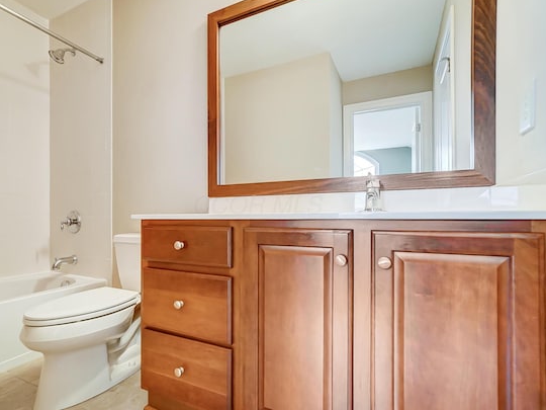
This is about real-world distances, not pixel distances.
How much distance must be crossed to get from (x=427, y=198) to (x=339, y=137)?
425 millimetres

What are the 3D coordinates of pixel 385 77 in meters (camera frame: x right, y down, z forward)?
(0.46, -0.52, 1.24)

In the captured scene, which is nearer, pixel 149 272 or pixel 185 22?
pixel 149 272

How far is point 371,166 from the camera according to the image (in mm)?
1234

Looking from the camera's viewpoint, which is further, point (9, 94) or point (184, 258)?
point (9, 94)

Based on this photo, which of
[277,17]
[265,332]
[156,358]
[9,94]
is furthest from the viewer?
[9,94]

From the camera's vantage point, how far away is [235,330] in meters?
0.99

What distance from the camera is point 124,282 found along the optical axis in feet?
5.49

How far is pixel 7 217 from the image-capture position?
1976 millimetres

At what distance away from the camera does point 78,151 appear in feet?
6.72

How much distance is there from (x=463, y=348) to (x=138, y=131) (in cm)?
187

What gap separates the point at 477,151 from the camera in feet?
3.50

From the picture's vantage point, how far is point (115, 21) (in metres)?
1.90

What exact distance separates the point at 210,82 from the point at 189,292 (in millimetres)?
1076

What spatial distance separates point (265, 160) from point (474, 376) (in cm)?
107

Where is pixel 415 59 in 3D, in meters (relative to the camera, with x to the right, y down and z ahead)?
(0.56, -0.57, 1.19)

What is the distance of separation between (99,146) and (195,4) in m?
1.08

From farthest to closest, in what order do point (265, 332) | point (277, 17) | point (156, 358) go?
point (277, 17) → point (156, 358) → point (265, 332)

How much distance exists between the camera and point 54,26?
2186 millimetres

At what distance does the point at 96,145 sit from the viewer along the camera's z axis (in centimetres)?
196

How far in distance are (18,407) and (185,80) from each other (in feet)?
5.75

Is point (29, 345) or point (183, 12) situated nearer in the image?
point (29, 345)

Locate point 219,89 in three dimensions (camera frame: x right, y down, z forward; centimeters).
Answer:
(-28, -61, 154)
